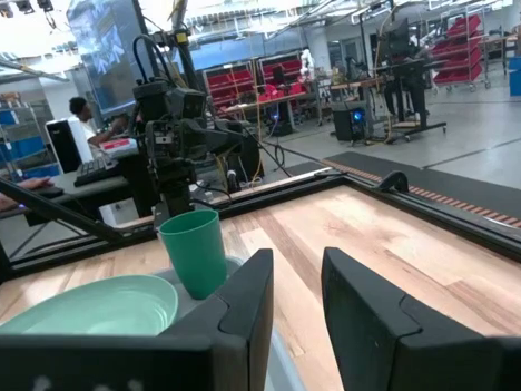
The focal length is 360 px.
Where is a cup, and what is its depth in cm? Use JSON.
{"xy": [190, 234], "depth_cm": 44.7}
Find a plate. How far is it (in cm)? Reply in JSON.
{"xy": [124, 305], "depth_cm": 50.2}
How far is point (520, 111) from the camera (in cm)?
523.1
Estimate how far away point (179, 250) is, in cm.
45.7
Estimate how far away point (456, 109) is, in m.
5.983
